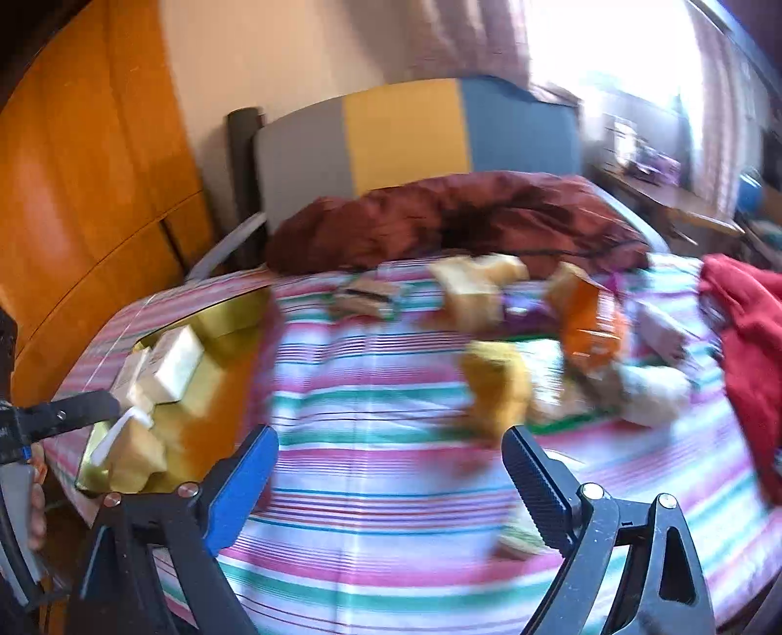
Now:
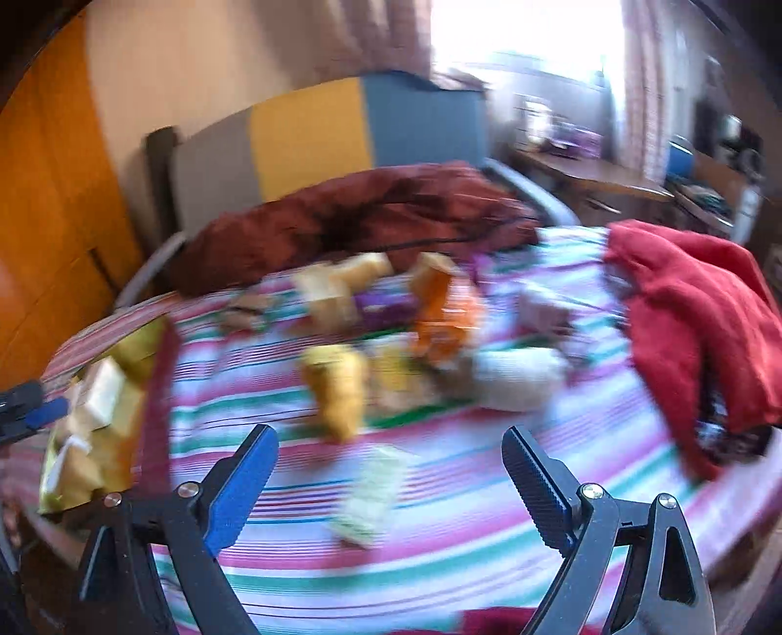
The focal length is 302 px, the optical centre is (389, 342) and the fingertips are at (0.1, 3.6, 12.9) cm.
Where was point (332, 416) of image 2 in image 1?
[497, 417]
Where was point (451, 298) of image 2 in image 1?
[603, 310]
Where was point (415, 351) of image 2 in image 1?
[566, 359]
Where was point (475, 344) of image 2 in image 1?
[621, 358]
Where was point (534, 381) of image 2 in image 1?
[671, 399]
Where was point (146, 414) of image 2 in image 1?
[245, 395]
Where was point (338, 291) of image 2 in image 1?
[488, 288]
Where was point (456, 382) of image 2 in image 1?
[605, 394]
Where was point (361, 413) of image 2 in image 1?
[523, 417]
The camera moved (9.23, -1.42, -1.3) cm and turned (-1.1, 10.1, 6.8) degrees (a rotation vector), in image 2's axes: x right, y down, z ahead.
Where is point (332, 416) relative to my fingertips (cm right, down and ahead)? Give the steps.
In image 1: (497, 417)
Lens distortion: too large to triangulate
Depth ≈ 22.6 cm
Right of the camera ≈ -4.4 cm
Down from the camera ≈ 5.7 cm
Offset = (right, down, depth) - fingertips = (-4.4, 5.7, 22.6) - (0.1, 3.6, 12.9) = (-4.5, 2.1, 9.7) cm
If I closed now, would that point be between the fingertips? no
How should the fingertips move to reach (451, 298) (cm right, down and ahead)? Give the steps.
In image 1: (603, 310)
Lens distortion: too large to triangulate
Depth ≈ 27.0 cm
Right of the camera ≈ 5.7 cm
Down from the camera ≈ -4.1 cm
Offset = (right, down, depth) - fingertips = (5.7, -4.1, 27.0) - (0.1, 3.6, 12.9) = (5.6, -7.7, 14.1) cm
If I closed now, would that point be between the fingertips? no
